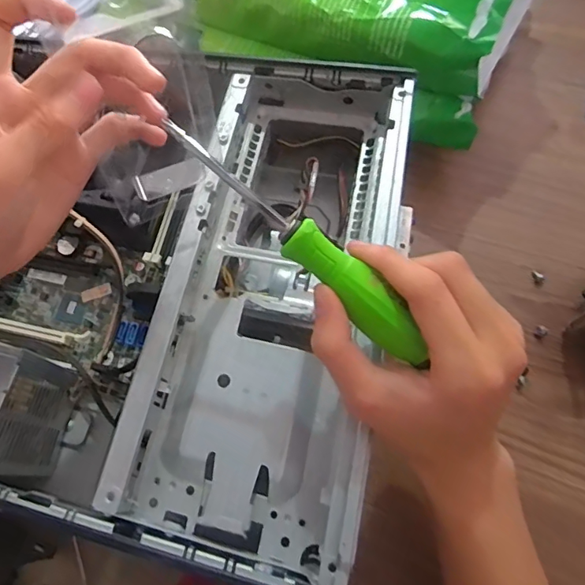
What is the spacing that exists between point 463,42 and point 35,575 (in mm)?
1225

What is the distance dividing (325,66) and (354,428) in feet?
0.852

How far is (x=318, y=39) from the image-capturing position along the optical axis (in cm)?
40.1

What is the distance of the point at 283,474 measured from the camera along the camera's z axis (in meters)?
0.299

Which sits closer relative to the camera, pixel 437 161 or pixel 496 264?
pixel 496 264

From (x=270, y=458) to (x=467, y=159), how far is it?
32.6cm

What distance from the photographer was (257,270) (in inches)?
16.39

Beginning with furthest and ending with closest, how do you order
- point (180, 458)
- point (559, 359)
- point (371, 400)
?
point (559, 359) → point (180, 458) → point (371, 400)

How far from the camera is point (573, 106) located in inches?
18.75

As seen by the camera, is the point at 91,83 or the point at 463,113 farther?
the point at 463,113

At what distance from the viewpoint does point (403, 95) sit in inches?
14.21

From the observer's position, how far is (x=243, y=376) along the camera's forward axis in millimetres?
310

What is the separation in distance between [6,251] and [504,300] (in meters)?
0.359

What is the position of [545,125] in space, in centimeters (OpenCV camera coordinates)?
(22.7, -15.3, 46.7)

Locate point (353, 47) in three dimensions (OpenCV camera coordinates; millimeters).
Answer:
(49, -198, 392)

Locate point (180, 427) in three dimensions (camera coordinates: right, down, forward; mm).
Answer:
(-70, 82, 305)

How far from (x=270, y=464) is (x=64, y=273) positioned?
0.247 m

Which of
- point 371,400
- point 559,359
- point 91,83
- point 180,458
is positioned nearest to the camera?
point 91,83

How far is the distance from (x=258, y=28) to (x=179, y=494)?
1.221 feet

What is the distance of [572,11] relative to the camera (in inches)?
20.55

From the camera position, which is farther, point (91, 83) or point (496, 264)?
point (496, 264)

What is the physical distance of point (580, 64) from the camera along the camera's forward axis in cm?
49.4

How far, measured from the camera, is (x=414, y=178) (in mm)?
465
